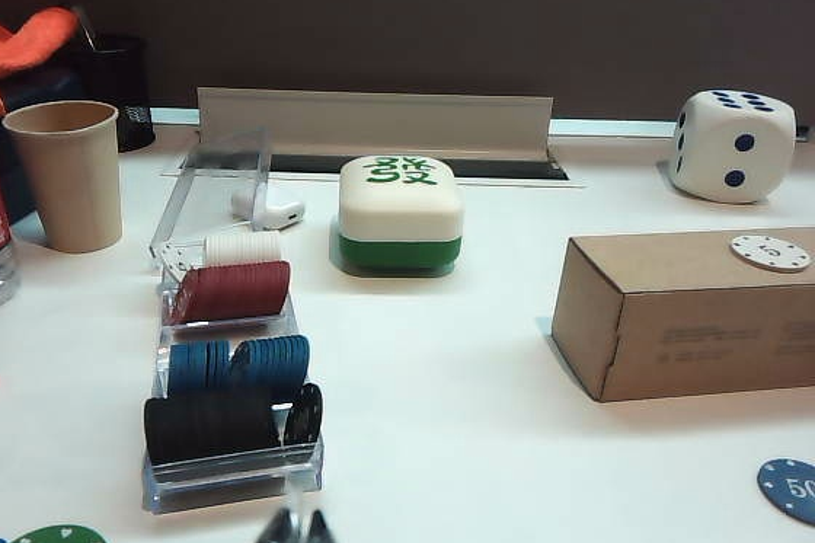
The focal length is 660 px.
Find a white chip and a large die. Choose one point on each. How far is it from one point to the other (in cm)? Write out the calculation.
White chip: at (767, 252), depth ≈ 35.6 cm
Large die: at (735, 136), depth ≈ 56.5 cm
Offset in the image plane ≈ 14.5 cm
Depth offset = 56.5 - 35.6 = 20.9 cm
Distance = √(offset in the image plane² + depth offset²) = √(14.5² + 20.9²) = 25.4 cm
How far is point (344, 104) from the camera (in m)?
0.692
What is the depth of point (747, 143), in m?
0.564
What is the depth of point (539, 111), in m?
0.693
